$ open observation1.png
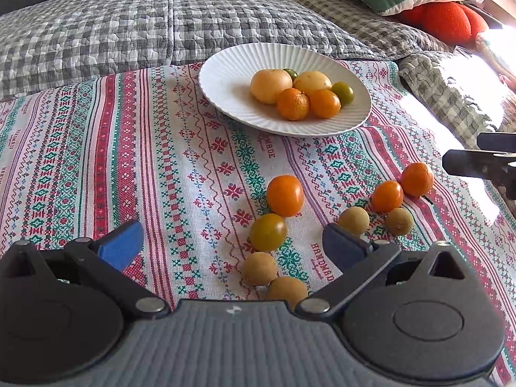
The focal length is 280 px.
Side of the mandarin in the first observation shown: right.
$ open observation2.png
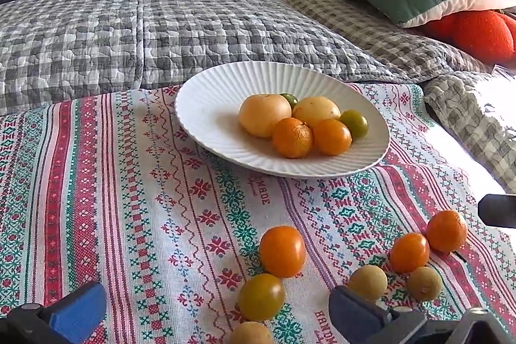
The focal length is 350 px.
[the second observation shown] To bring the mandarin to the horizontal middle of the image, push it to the left.
